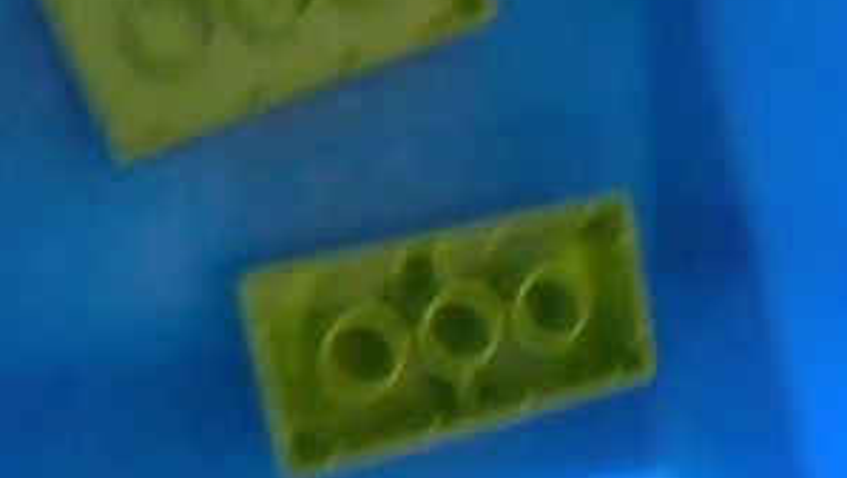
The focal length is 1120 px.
Which side of the lime-green lego at (200, 7), right or left from the camera's view, can a gripper come in from sideways with no risk of bumping the lime-green brick at (402, 345)?
[a] left
[b] right
a
To make the lime-green lego at (200, 7) bump the lime-green brick at (402, 345) by a sideways shove, should the shove go leftward or rightward, as the camera sees it?
[a] rightward
[b] leftward
a
If a banner gradually covered the image from the top down, which of the lime-green lego at (200, 7) or the lime-green brick at (402, 345) would be hidden first?
[a] the lime-green brick
[b] the lime-green lego
b
